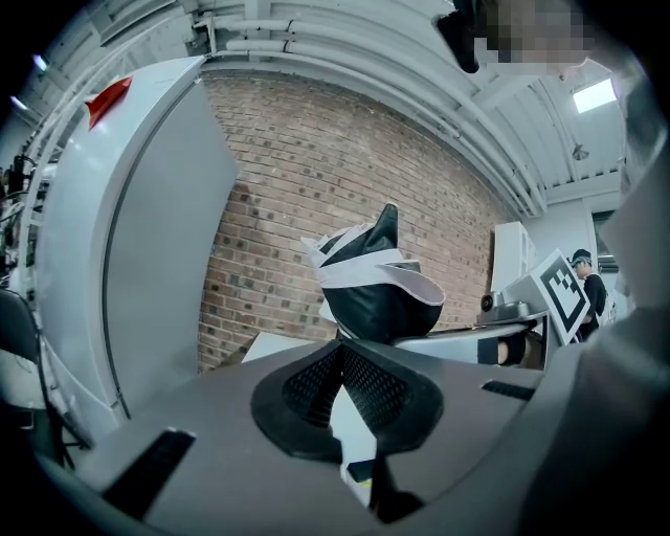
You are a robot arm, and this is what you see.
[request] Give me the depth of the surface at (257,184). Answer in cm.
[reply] 71.9 cm.
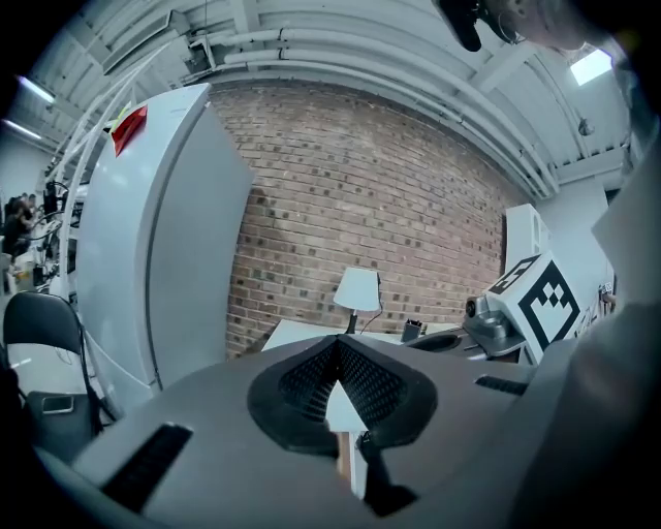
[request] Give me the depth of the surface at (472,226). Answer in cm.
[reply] 100.6 cm.
